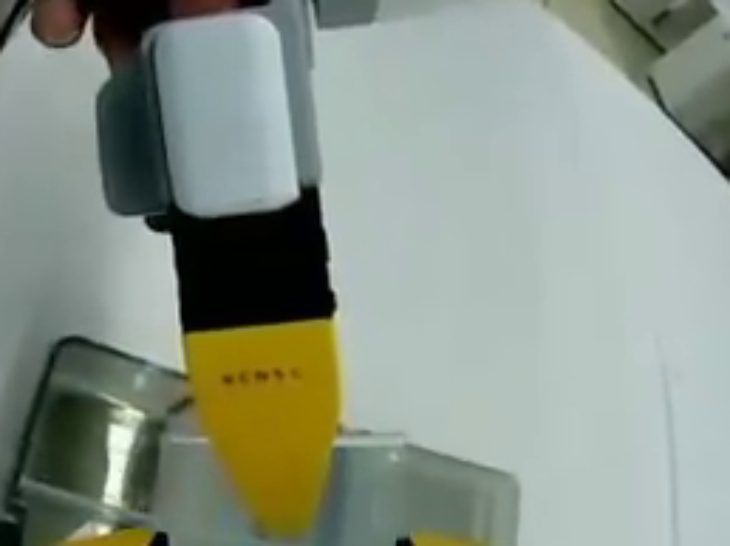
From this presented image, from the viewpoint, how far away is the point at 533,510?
34.2 cm

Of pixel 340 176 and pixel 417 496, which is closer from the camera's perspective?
pixel 417 496

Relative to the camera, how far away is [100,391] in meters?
0.22

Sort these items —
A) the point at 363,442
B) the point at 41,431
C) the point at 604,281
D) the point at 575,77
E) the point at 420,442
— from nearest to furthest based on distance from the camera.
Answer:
the point at 41,431 < the point at 363,442 < the point at 420,442 < the point at 604,281 < the point at 575,77

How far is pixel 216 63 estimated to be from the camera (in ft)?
0.28

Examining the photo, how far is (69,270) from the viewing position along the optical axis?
23.8cm

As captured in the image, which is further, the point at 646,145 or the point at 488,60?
the point at 646,145

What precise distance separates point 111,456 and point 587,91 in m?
0.67

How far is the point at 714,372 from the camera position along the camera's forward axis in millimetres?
594

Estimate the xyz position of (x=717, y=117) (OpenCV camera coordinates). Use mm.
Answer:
(2348, -996, 3361)

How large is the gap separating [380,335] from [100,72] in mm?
211

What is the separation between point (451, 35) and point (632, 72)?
345.0cm

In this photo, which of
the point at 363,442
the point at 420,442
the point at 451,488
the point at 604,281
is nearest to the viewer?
the point at 363,442

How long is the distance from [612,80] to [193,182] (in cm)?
82.0

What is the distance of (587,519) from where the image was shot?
1.211 feet

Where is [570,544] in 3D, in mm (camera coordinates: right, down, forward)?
(140, 176, 350)

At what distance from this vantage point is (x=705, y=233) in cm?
75.4

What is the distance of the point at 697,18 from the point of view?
385.8 centimetres

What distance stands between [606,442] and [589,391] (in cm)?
4.1

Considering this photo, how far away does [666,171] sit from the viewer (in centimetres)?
74.4

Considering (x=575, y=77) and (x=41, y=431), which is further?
(x=575, y=77)

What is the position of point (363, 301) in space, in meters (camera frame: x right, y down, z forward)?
(-0.001, 0.015, 0.329)

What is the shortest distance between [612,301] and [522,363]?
0.531ft
